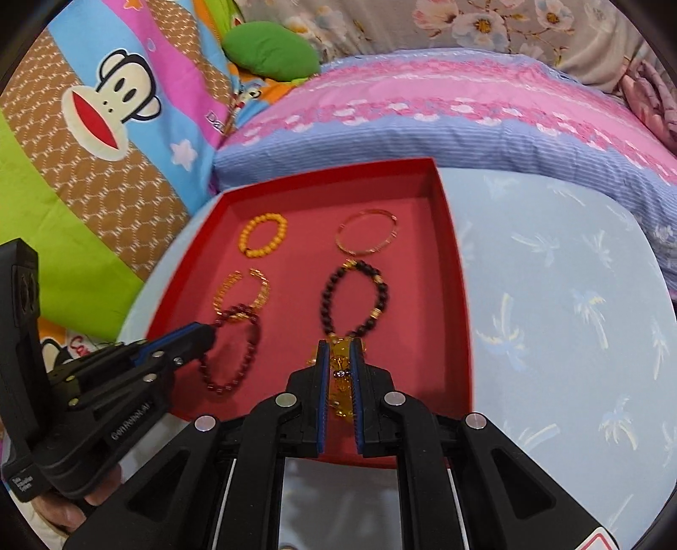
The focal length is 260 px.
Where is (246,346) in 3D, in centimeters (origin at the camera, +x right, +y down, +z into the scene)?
(-7.8, 5.1, 20.5)

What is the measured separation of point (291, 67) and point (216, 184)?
51.5 cm

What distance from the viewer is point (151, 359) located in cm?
11.1

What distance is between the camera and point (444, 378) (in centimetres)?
15.0

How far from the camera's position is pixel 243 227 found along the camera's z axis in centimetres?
30.4

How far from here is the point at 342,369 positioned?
0.401ft

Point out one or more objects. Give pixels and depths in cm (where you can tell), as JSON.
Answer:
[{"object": "pale blue cushion", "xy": [571, 305]}, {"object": "thin gold bangle", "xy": [367, 234]}, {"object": "yellow bead bracelet", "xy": [262, 235]}, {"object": "dark red bead bracelet", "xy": [230, 351]}, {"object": "gold open cuff", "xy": [240, 291], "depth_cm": 24.3}, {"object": "green cushion", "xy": [271, 50]}]

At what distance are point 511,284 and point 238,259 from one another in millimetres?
265

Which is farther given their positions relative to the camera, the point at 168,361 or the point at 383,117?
the point at 383,117

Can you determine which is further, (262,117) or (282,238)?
(262,117)

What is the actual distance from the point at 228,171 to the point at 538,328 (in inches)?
20.23

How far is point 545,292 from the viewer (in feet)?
0.52

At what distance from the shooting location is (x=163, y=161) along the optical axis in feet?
1.04

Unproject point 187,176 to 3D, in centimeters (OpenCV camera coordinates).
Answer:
(-26.0, -18.6, 36.7)

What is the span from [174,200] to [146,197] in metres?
0.05

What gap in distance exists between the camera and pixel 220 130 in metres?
0.43

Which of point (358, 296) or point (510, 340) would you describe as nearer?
point (510, 340)

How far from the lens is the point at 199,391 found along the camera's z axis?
190 millimetres
